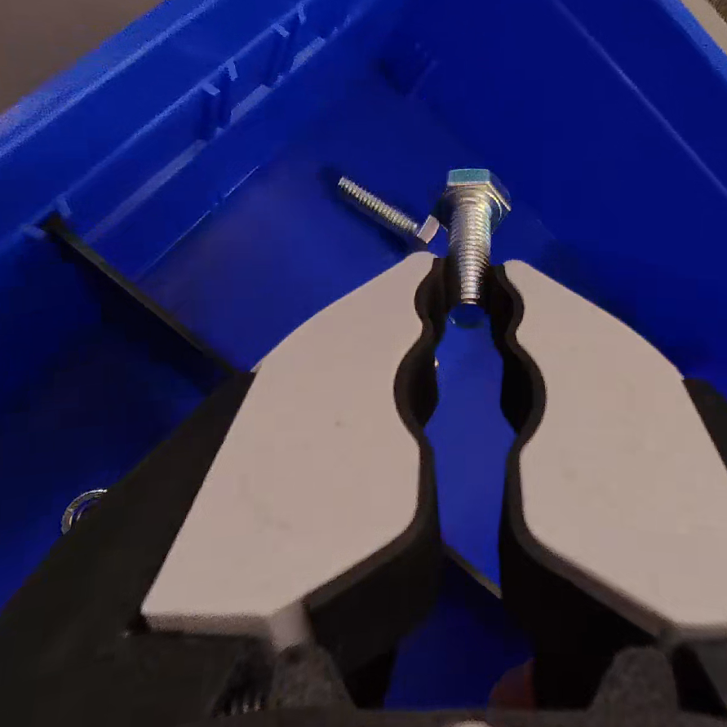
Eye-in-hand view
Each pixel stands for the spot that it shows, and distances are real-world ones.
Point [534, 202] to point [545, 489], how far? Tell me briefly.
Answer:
About 7.7 inches.
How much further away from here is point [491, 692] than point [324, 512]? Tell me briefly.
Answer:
6.1 inches farther.
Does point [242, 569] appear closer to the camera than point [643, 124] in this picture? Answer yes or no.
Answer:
yes
